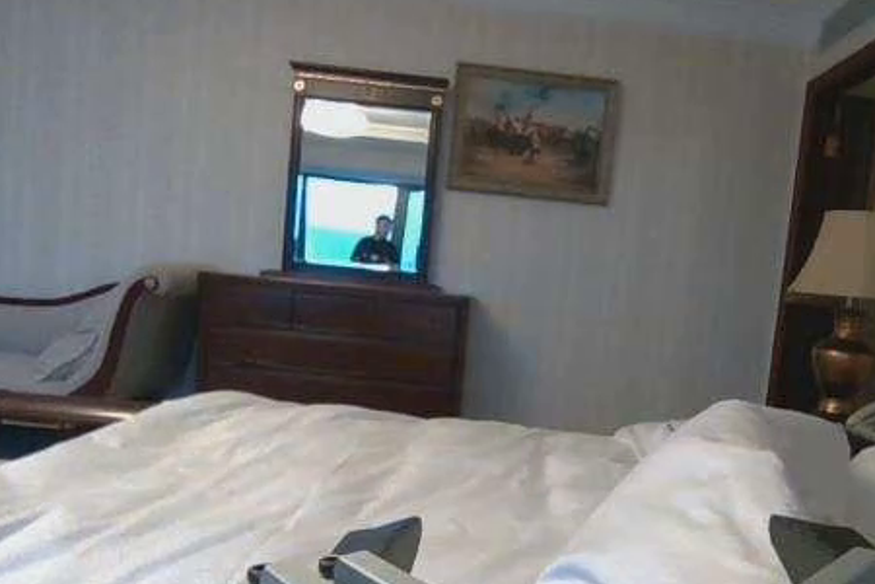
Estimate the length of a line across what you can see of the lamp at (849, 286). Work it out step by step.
Physical span ≈ 54.8 cm
Edges: (831, 211), (871, 371)
Span in the image = √((871 - 831)² + (371 - 211)²) = 165 px
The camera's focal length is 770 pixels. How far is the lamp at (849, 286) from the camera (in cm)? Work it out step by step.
Distance = focal length · physical span / span in the image = 770 · 54.8 / 165 = 255.7 cm
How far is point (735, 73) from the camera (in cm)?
369.2
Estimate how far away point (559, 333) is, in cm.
374.9
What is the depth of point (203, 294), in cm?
317.4
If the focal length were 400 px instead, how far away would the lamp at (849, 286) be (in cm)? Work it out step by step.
Distance = focal length · physical span / span in the image = 400 · 54.8 / 165 = 132.8 cm
